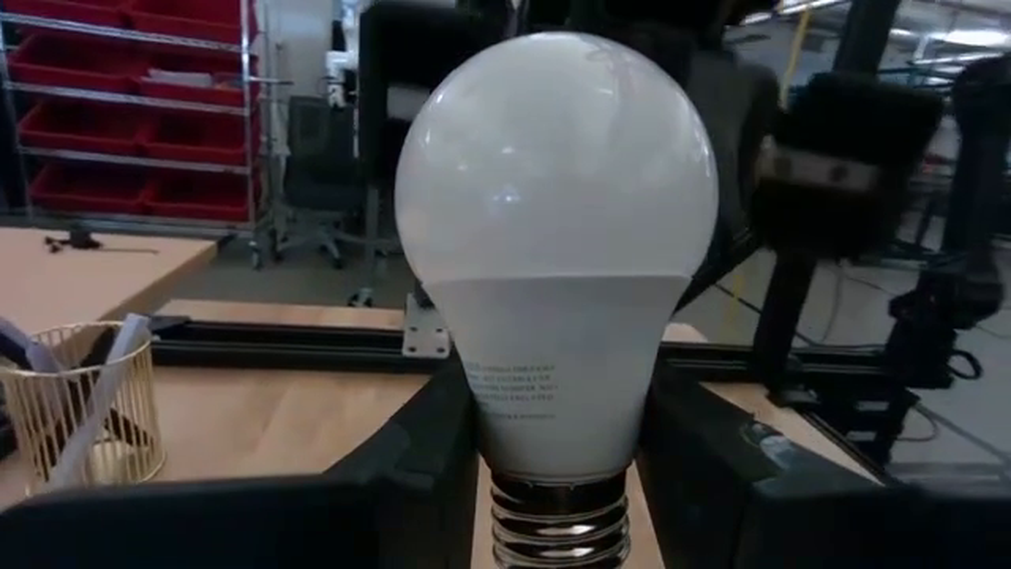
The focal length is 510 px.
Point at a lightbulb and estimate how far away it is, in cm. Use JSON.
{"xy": [556, 173], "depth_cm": 7.4}
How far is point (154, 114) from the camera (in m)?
2.899
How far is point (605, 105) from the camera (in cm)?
7.6
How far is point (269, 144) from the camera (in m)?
3.238
